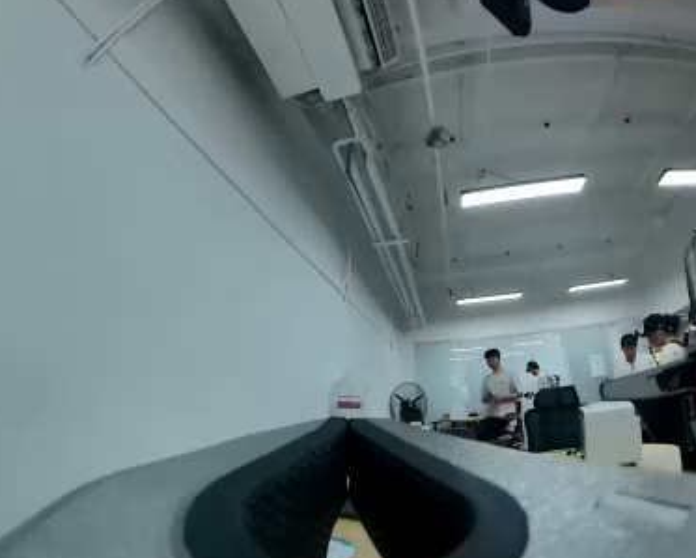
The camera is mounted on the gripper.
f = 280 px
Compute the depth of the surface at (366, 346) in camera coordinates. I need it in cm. I'd say 351.8 centimetres.
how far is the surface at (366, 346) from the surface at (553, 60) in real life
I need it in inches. 139.0 inches
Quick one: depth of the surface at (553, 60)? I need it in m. It's roughly 1.633 metres from the lens.
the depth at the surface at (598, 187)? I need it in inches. Roughly 125.0 inches from the viewpoint.
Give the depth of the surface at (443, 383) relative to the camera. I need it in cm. 529.2 centimetres.
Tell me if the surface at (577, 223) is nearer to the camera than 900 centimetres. Yes.
